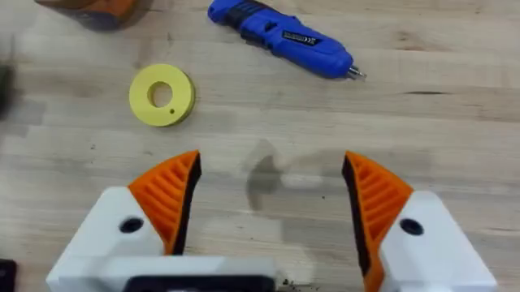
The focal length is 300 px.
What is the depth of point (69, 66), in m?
0.439
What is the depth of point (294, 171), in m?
0.404
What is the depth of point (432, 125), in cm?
39.4
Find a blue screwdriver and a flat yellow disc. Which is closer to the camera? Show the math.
Blue screwdriver: pixel (280, 36), depth ≈ 37.7 cm
Flat yellow disc: pixel (161, 94), depth ≈ 42.4 cm
Comparison: 37.7 < 42.4
Answer: blue screwdriver
